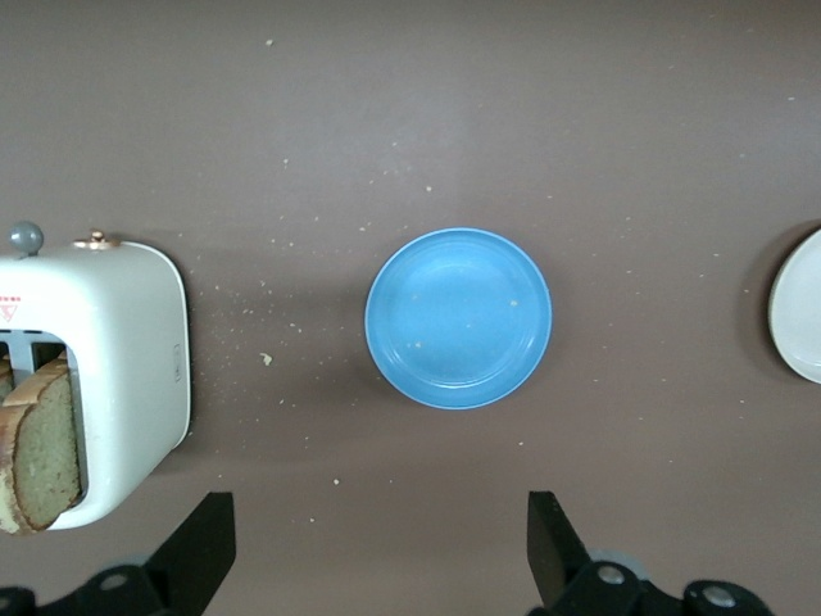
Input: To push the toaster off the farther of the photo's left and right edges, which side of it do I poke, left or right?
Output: Left
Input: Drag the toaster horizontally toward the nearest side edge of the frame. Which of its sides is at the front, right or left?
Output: Left
